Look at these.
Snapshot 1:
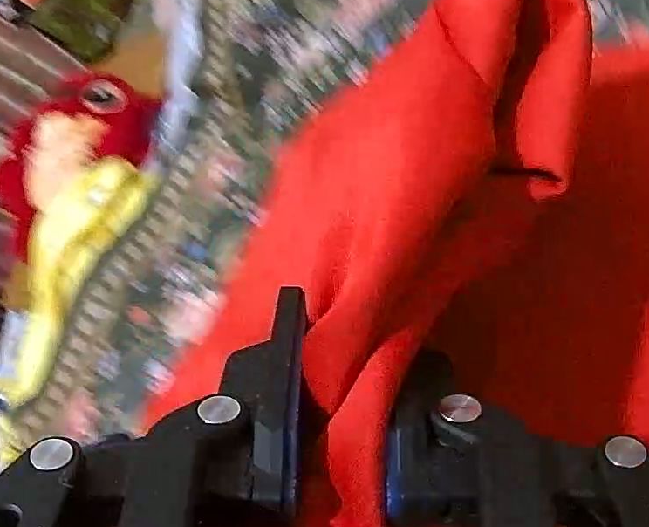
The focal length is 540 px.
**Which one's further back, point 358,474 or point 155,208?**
Point 155,208

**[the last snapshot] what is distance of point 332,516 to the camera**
8.7 cm

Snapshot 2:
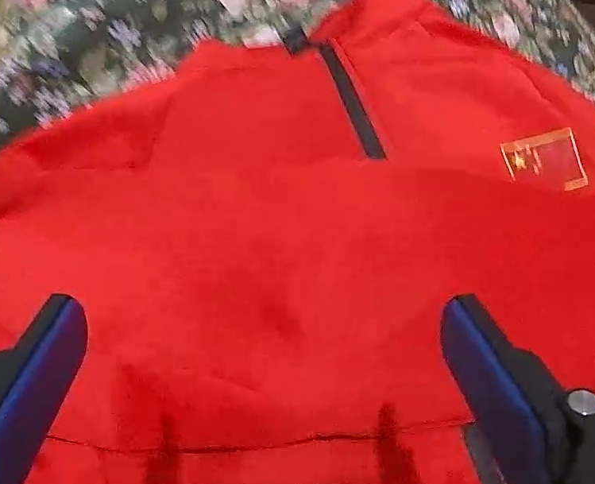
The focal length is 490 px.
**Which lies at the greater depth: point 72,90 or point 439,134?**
Point 72,90

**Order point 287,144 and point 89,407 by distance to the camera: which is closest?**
Point 89,407

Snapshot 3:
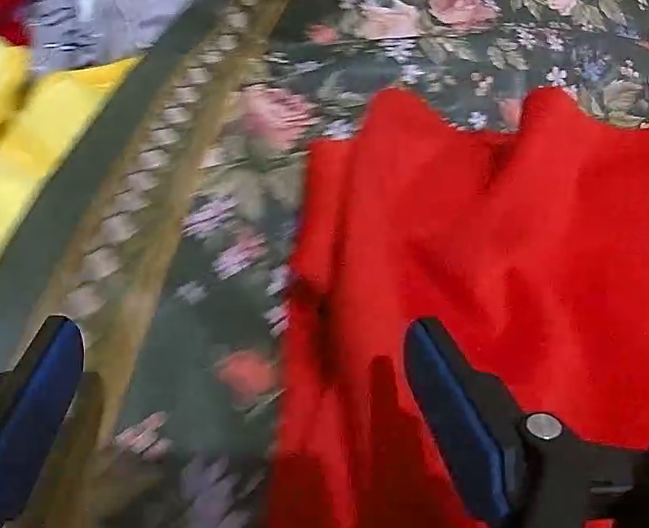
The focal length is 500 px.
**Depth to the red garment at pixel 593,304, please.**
19.4 cm

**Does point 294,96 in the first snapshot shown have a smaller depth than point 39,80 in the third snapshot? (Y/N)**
N

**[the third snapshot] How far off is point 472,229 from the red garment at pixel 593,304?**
6.4 cm

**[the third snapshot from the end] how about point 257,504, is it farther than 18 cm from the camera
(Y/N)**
N

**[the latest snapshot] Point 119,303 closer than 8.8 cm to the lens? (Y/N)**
N

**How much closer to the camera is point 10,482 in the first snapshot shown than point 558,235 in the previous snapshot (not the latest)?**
19.4 cm

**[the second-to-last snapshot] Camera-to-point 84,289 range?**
27.2 cm

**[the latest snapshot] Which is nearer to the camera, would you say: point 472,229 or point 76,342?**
Point 76,342

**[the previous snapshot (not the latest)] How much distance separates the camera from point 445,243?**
25.5 cm

